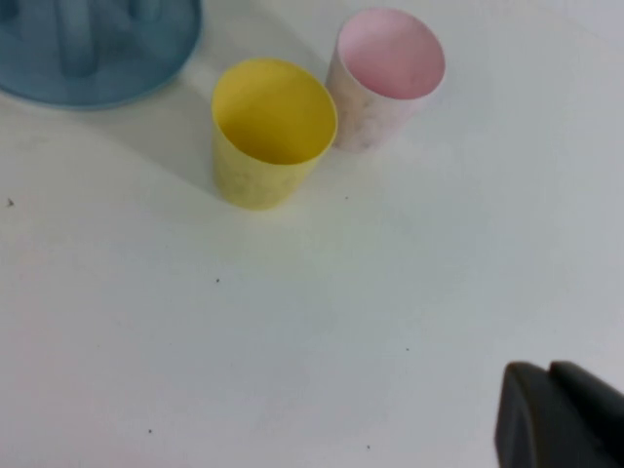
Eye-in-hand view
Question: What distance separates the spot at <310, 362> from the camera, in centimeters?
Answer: Somewhere near 38.9 cm.

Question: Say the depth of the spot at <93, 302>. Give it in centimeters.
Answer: That's 36.7 cm.

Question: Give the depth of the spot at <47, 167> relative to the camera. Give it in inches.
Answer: It's 15.4 in away.

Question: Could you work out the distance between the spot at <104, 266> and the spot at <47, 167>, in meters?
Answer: That's roughly 0.079 m.

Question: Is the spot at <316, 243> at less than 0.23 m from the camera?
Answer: no

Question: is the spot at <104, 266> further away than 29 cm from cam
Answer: yes

